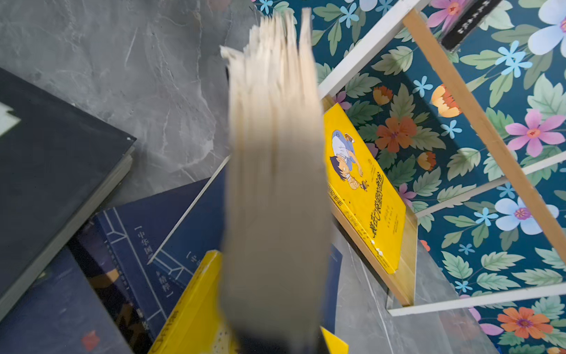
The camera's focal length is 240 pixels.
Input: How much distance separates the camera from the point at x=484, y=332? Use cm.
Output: 54.4cm
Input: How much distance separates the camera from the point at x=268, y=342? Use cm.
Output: 7.0cm
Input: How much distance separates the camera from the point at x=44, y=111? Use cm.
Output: 13.6cm
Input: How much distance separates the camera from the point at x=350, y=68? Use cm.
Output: 22.2cm
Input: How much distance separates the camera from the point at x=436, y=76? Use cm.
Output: 42.8cm
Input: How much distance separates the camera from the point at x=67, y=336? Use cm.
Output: 11.7cm
